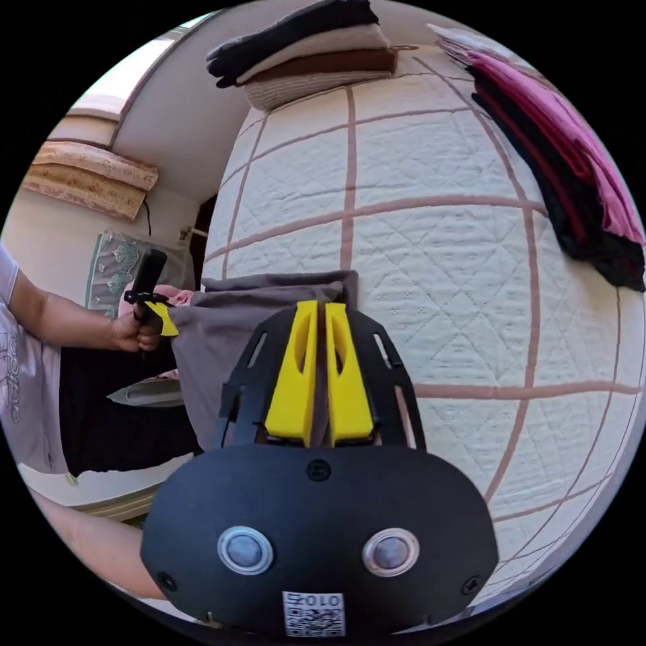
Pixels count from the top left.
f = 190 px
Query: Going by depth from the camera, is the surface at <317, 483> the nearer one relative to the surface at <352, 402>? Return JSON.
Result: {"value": true}
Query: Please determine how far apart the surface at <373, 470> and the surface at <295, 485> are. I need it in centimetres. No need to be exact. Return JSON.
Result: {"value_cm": 2}
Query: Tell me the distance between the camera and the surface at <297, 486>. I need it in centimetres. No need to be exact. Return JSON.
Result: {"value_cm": 4}
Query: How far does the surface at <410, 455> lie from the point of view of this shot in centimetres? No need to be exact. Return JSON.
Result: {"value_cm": 5}
